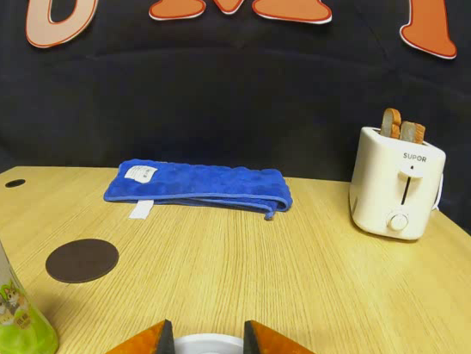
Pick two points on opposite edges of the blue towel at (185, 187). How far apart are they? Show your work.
Physical size ~ 34.8 cm
Edges: (111, 182), (289, 195)
Size in pixels = sqrt((289 - 111)**2 + (195 - 182)**2) = 178 px
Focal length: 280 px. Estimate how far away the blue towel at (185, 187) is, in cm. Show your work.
Depth = focal length * physical size / size in pixels = 280 * 34.8 / 178 = 54.7 cm
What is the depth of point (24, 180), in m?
0.603
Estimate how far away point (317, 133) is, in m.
0.548
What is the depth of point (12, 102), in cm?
53.0
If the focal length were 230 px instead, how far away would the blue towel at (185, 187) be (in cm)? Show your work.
Depth = focal length * physical size / size in pixels = 230 * 34.8 / 178 = 45.0 cm
